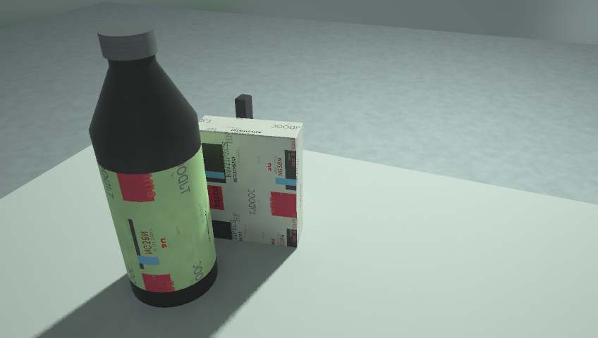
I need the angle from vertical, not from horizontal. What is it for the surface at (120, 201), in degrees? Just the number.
0
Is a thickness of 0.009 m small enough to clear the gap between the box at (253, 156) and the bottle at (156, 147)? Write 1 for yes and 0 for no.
1
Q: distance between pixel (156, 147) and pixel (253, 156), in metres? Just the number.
0.090
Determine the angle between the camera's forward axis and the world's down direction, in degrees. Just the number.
59
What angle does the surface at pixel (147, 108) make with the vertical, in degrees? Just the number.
28
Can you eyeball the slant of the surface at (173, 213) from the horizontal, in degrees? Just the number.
90
